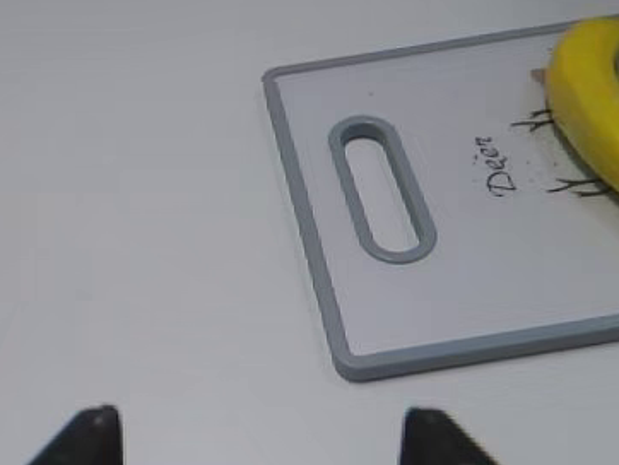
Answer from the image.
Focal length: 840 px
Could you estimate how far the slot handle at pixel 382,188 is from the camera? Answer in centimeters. Roughly 46.7 centimeters.
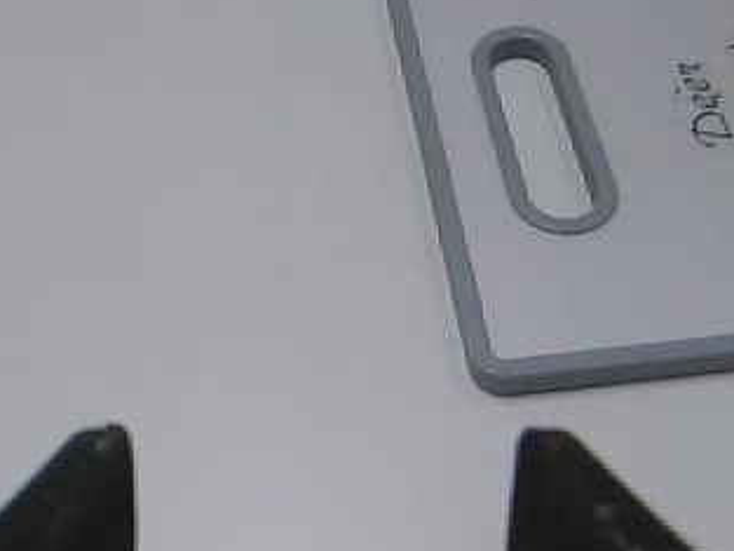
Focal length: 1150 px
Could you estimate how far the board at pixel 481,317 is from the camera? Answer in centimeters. Roughly 39.9 centimeters.
